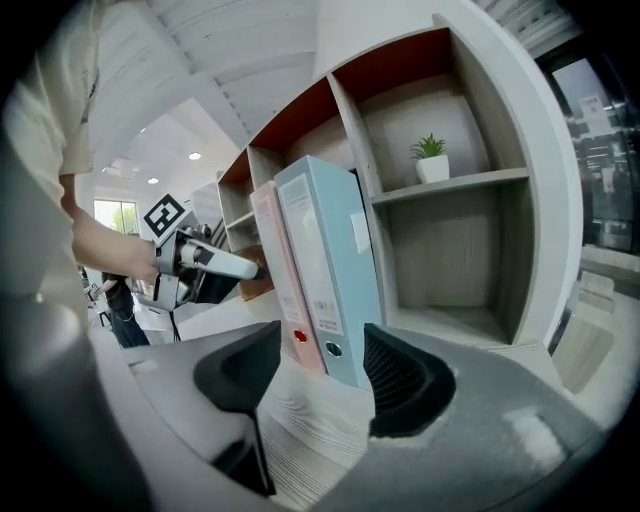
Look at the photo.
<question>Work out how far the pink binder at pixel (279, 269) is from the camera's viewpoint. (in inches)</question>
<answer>Somewhere near 7.7 in.</answer>
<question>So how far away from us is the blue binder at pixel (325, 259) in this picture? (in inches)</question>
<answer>Looks like 6.2 in.</answer>
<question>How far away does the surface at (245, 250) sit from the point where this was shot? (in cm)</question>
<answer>It's about 60.8 cm away.</answer>
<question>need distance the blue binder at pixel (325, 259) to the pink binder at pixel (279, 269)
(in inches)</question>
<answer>2.9 in</answer>
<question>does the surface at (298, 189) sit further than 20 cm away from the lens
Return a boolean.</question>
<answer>False</answer>
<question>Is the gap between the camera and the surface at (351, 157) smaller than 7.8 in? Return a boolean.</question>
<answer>False</answer>
